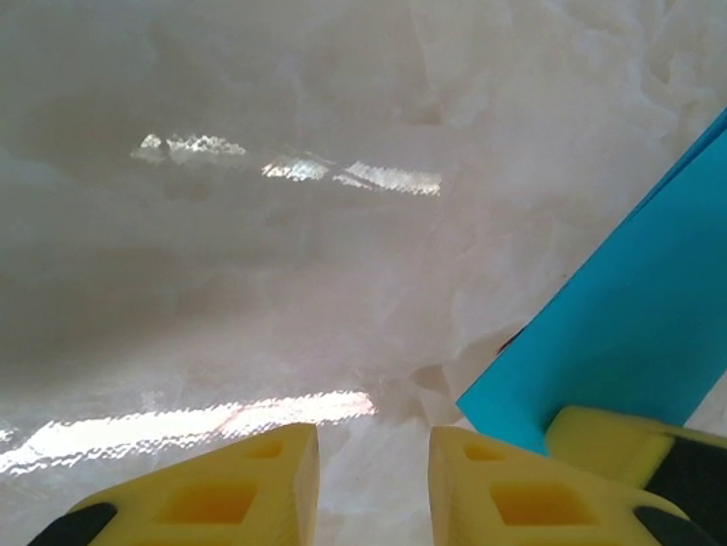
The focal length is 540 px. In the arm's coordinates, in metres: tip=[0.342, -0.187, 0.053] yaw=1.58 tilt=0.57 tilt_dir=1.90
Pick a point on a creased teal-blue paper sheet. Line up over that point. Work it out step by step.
Creased teal-blue paper sheet: at (650, 322)
Where the gripper would land: (285, 358)
Error right in the image ≈ 0.136 m
Error up in the image ≈ -0.018 m (measured in the arm's xy plane; from this camera angle, the point appears above the landing spot)
Image right, in the arm's axes = (cos(yaw), sin(yaw)) = (cos(1.58), sin(1.58)) = (-0.009, 1.000)
Image up, in the arm's axes = (-sin(yaw), cos(yaw)) = (-1.000, -0.009)
Move = error right × image right + error up × image up = 0.136 × (-0.009, 1.000) + (-0.018) × (-1.000, -0.009) = (0.017, 0.136) m
Target = tip + move = (0.342, -0.187) + (0.017, 0.136) = (0.359, -0.051) m
Distance to move = √(0.017² + 0.136²) = 0.137 m
Already lined up (within 0.02 m)? 0.137 ≥ 0.02, so no
